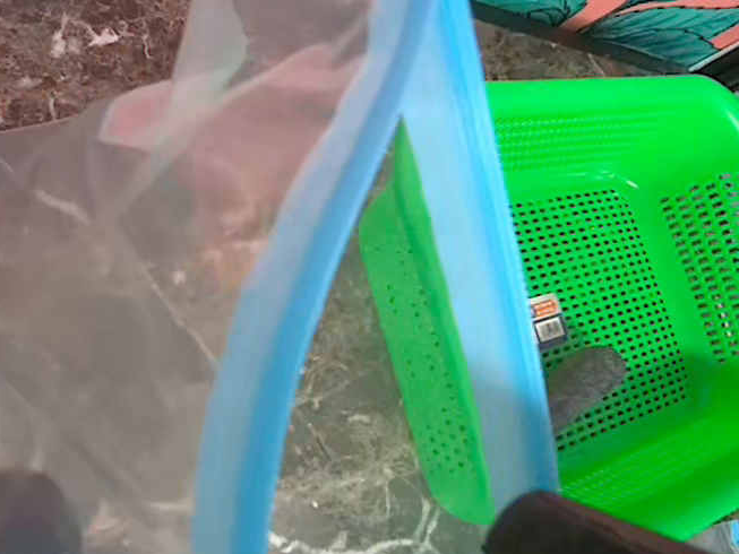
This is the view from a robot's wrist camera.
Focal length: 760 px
How do point 152,71 and point 581,349 compare, which is closer to the camera?
point 152,71
Can you tell how far point 371,516 is from the camera? Give it in inches.
17.8 in
Next, the distance between point 653,84 and point 369,464. Give it in inches.
13.2 in
Out of point 2,25 and point 369,464, which one is the farther away?
point 369,464
What is the distance between the camera and point 653,84? Give it in inches.
22.9 in
Is point 376,377 less than 15 in out from the lens?
nope
Compute the norm of the vector from point 371,516 to point 2,25. Give it in inches.
13.2 in
